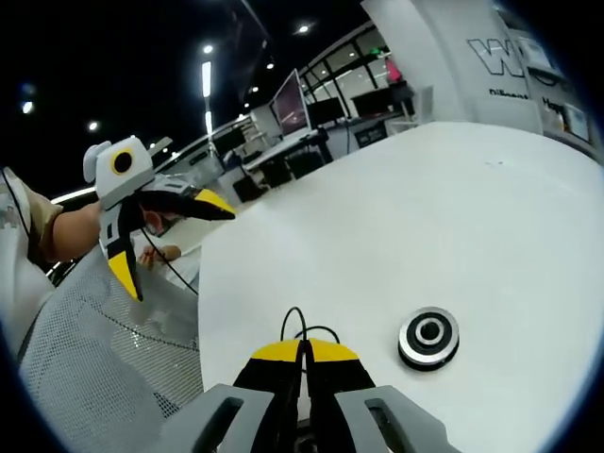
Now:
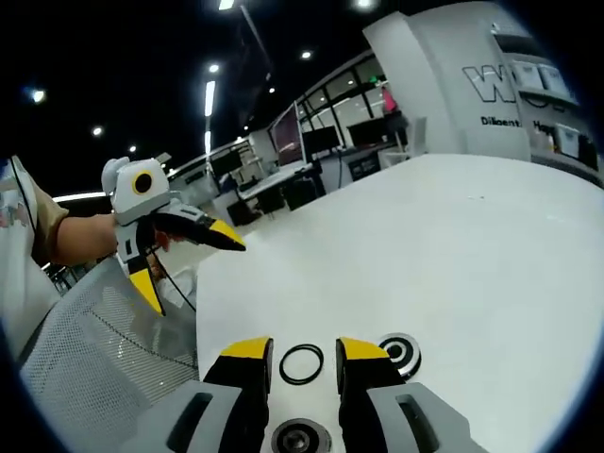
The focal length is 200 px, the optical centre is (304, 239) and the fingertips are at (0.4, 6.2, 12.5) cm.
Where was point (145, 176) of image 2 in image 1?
[125, 155]
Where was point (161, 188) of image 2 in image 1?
[144, 165]
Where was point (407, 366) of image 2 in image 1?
[445, 349]
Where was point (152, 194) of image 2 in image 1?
[133, 173]
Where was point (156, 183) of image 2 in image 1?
[136, 161]
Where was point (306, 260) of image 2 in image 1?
[315, 227]
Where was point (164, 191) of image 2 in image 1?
[147, 168]
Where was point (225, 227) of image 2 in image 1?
[211, 196]
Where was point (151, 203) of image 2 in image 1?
[133, 182]
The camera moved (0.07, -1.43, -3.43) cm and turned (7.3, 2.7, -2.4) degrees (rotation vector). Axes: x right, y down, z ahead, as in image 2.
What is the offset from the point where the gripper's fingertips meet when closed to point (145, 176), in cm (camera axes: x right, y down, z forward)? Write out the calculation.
Same point in image 1: (125, 155)
Lens distortion: too large to triangulate
Depth ≈ 16.0 cm
Right of the camera ≈ -17.4 cm
Down from the camera ≈ -6.9 cm
Offset = (right, down, depth) − fingertips = (-17.4, -6.9, 16.0) − (0.4, 6.2, 12.5) = (-17.8, -13.1, 3.5) cm
Between the fingers? no
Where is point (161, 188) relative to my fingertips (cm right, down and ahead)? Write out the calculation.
Same point in image 1: (144, 165)
Lens distortion: too large to triangulate
Depth ≈ 18.3 cm
Right of the camera ≈ -16.5 cm
Down from the camera ≈ -6.0 cm
Offset = (right, down, depth) − fingertips = (-16.5, -6.0, 18.3) − (0.4, 6.2, 12.5) = (-16.9, -12.2, 5.8) cm
Between the fingers? no
